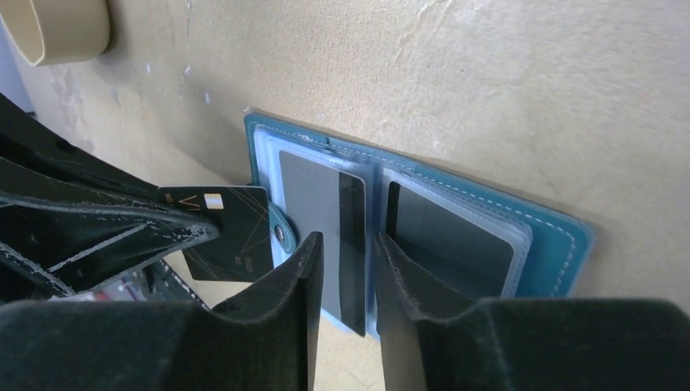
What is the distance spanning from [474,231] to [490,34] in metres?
0.06

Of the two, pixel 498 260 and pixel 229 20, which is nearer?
pixel 498 260

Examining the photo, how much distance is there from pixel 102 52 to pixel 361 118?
0.26 meters

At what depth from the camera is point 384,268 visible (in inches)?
4.20

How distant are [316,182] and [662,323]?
13.5 cm

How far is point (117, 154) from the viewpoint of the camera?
1.163 ft

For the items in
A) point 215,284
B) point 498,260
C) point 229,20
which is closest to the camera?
point 498,260

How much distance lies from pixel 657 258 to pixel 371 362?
6.00 inches

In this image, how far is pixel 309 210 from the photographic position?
17.0 cm

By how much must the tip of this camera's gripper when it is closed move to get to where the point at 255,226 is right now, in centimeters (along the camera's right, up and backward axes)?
(-5.2, 0.2, -4.7)

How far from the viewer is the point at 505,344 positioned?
3.2cm

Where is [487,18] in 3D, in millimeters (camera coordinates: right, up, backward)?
(38, 51, -98)

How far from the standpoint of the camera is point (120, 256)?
18.8cm

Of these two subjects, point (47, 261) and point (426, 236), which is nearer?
point (426, 236)

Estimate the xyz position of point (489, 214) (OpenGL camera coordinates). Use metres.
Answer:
(0.046, -0.004, -0.117)

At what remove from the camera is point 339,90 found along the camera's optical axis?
142 mm

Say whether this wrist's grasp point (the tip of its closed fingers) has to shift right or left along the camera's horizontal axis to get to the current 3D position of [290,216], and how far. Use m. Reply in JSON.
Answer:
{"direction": "left", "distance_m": 0.030}

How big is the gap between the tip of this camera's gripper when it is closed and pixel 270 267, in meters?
0.09

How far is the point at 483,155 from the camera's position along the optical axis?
114mm

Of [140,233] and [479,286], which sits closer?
[479,286]

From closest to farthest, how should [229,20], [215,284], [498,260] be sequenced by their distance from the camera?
1. [498,260]
2. [229,20]
3. [215,284]

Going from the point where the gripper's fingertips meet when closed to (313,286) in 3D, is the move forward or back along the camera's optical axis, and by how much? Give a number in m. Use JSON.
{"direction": "back", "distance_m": 0.041}

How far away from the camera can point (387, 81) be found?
0.13 meters

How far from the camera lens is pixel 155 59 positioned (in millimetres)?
228

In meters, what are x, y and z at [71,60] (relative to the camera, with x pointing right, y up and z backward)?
(-0.200, 0.101, -0.249)

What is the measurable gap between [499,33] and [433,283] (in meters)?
0.07

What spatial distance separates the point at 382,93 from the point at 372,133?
0.02 m
